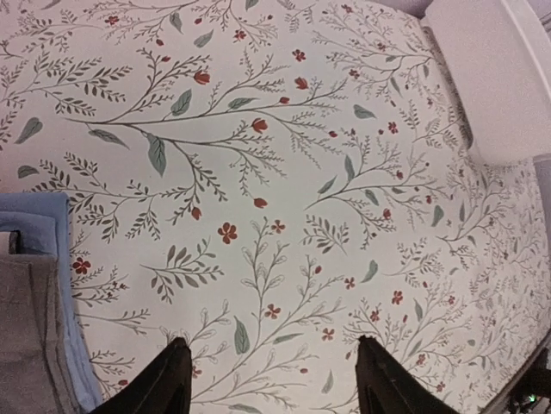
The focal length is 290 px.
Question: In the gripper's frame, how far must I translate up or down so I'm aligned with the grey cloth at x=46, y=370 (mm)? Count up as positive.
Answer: -65

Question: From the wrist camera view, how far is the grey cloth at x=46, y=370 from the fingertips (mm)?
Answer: 160

